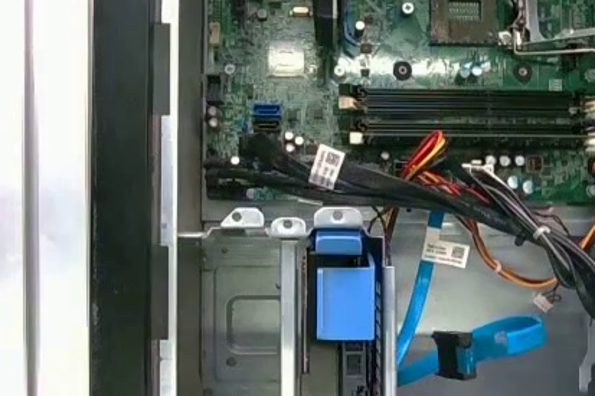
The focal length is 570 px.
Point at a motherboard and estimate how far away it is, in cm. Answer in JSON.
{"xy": [366, 9], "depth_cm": 35.0}
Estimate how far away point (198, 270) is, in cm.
34.7
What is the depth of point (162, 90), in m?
0.194
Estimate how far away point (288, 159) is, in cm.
28.1
